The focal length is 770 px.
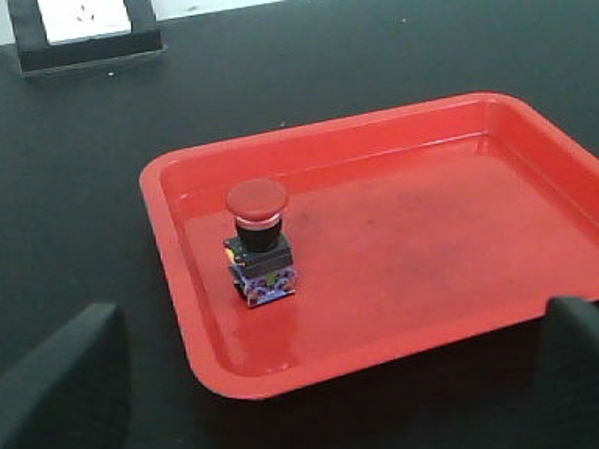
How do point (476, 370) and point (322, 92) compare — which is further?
point (322, 92)

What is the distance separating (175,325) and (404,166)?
24.1cm

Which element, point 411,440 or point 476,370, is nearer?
point 411,440

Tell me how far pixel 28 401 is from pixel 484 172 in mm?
566

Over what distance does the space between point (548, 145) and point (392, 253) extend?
0.559 feet

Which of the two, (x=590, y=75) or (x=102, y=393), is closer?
(x=102, y=393)

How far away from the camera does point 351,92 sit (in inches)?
29.64

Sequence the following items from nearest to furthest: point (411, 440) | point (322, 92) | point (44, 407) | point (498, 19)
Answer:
1. point (44, 407)
2. point (411, 440)
3. point (322, 92)
4. point (498, 19)

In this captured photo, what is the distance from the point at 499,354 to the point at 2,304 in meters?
0.321

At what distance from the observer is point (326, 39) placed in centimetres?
86.2

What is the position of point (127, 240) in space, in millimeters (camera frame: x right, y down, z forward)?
(-125, 11, 572)

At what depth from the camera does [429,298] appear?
503 millimetres

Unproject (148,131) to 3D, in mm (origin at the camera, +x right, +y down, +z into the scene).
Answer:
(-137, -85, 707)

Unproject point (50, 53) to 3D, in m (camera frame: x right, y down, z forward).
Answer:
(-0.260, -0.180, 0.814)

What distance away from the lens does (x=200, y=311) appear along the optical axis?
46.0 cm

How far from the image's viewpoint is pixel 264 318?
1.625 feet

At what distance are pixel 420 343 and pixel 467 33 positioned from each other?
53.4 cm

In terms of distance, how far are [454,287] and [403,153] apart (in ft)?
0.569

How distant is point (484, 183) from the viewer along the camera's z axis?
0.608m

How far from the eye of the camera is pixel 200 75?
2.627ft

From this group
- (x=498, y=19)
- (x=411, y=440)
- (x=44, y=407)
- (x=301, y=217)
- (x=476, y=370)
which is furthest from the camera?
(x=498, y=19)

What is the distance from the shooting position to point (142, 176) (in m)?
0.584

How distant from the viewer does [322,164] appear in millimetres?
636
